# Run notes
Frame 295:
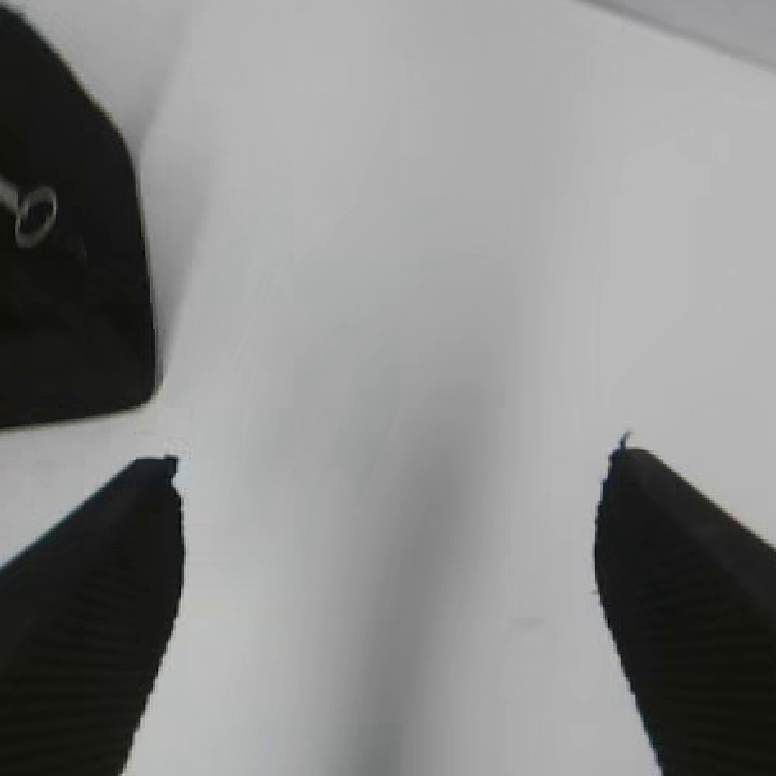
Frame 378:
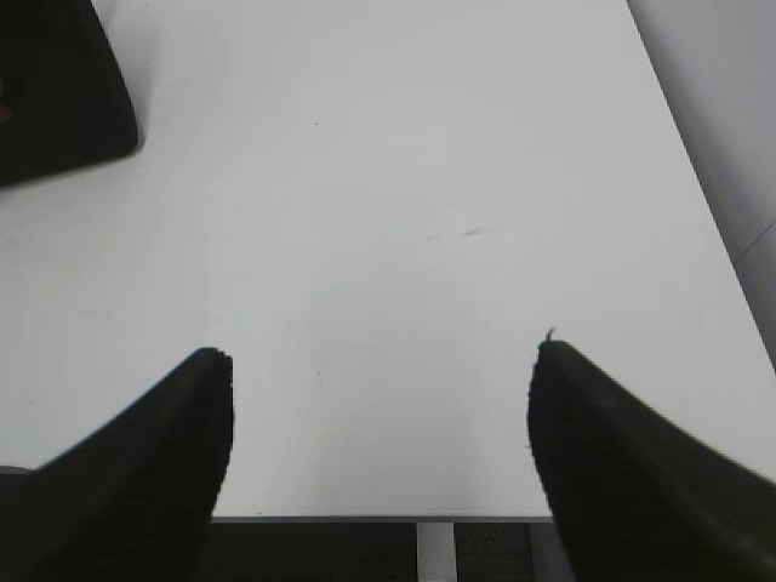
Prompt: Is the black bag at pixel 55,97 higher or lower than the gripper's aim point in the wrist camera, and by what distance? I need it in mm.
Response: up: 18 mm

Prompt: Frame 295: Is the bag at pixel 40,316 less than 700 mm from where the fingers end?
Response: yes

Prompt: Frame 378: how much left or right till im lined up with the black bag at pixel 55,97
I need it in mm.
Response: left: 192 mm

